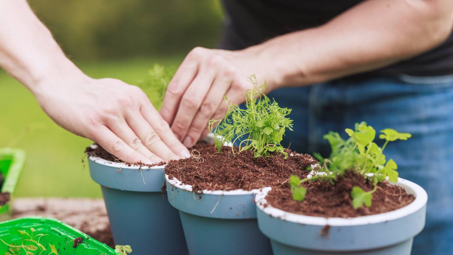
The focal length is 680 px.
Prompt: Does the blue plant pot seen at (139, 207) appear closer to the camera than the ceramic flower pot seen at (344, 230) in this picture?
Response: Nope.

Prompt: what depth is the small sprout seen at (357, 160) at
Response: 27.2 inches.

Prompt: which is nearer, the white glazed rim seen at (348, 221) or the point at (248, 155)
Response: The white glazed rim seen at (348, 221).

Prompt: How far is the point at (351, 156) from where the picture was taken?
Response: 27.0 inches.

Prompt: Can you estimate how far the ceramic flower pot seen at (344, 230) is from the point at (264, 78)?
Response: 14.8 inches.

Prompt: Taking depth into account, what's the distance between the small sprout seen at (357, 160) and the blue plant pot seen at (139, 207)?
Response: 12.5 inches.

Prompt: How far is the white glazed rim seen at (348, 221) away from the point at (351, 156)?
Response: 3.0 inches.

